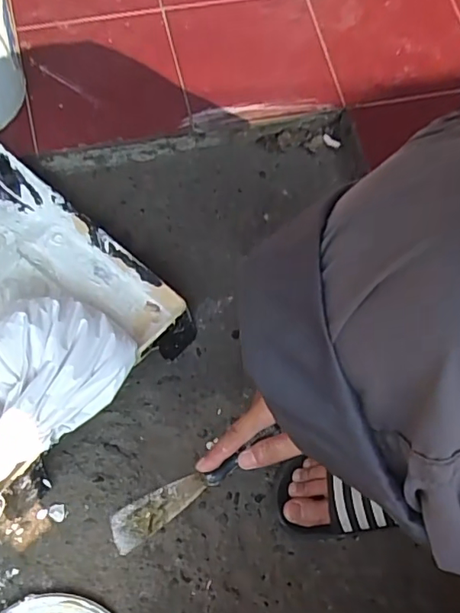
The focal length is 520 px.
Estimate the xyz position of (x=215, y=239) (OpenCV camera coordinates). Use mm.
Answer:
(-23, -79, 715)

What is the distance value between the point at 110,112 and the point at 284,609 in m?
0.671

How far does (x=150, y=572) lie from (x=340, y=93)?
0.659 m

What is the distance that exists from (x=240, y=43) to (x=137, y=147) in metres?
0.198

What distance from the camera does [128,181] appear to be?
73.5cm

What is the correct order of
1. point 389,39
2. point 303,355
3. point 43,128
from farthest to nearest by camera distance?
point 389,39 → point 43,128 → point 303,355

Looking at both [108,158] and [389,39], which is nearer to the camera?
[108,158]

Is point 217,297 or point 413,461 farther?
point 217,297

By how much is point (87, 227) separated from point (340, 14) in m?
0.495

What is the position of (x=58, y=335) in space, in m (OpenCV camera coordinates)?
(-0.168, 0.030, 0.495)

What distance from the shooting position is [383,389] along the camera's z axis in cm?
20.4

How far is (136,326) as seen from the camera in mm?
593

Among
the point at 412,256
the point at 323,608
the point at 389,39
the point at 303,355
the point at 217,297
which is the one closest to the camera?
the point at 412,256

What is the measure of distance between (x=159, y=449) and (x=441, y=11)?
2.407 feet

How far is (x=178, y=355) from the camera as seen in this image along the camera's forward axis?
24.47 inches

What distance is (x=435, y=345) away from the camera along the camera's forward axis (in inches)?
7.10

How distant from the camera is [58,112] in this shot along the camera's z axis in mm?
750

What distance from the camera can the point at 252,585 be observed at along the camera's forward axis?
0.518 m

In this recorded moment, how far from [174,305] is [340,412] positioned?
15.39 inches

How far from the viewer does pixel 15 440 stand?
0.448m

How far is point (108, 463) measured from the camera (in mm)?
552

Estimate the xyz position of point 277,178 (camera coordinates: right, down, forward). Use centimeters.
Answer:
(5.6, -15.8, 76.6)

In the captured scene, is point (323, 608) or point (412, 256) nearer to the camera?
point (412, 256)
